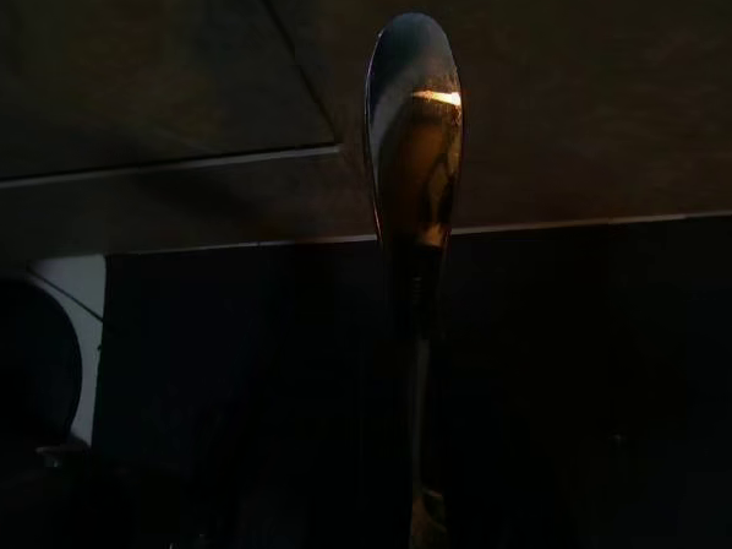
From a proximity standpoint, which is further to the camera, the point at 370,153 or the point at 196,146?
the point at 196,146

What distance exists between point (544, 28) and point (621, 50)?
0.174 feet

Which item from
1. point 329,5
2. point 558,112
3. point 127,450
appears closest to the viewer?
point 329,5

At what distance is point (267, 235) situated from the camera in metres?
0.637

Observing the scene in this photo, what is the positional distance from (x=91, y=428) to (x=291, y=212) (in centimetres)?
46.9

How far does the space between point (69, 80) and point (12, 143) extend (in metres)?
0.120

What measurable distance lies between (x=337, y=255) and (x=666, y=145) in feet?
1.317

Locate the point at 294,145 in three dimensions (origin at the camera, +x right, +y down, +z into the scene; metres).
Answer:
(-0.054, -0.098, 0.375)

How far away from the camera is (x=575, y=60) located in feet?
0.908

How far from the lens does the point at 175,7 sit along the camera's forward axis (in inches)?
9.19

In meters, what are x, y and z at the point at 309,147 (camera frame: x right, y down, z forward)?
(-0.044, -0.097, 0.380)

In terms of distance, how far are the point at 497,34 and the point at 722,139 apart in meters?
0.243

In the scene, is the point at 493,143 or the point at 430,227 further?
the point at 493,143

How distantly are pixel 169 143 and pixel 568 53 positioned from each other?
0.914 feet

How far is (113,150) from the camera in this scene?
1.244 feet

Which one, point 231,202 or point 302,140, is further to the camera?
point 231,202

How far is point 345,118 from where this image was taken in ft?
1.103

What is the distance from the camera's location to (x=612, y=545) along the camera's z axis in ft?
1.761

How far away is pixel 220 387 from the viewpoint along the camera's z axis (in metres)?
0.680

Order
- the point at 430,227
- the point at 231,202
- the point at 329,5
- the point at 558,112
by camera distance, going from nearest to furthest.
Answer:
the point at 430,227 < the point at 329,5 < the point at 558,112 < the point at 231,202

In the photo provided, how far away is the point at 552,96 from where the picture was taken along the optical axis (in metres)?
0.311

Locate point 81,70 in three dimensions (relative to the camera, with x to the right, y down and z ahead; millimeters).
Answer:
(-161, -116, 281)

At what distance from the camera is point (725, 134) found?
1.214 feet
